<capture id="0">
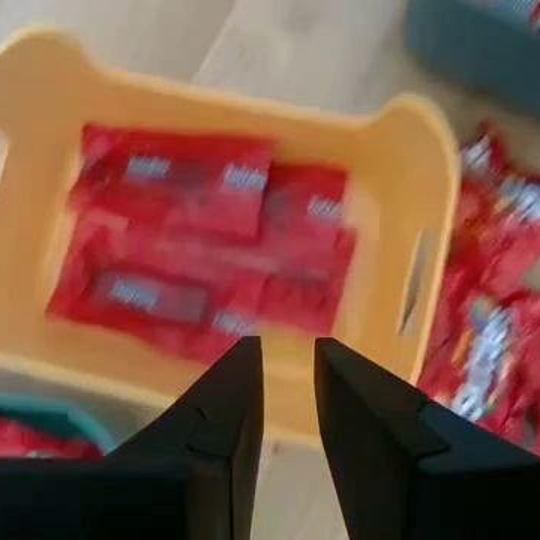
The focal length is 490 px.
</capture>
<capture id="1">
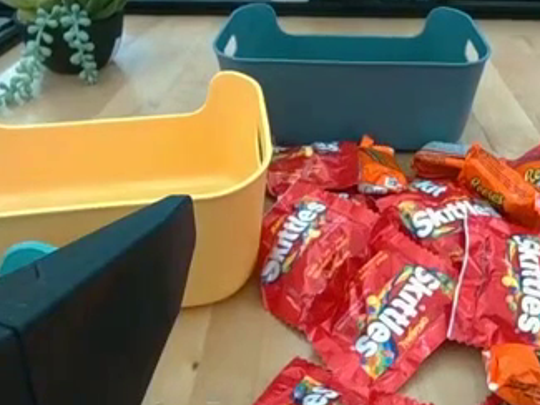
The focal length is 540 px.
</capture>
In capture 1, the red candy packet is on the right.
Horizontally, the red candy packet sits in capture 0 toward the left.
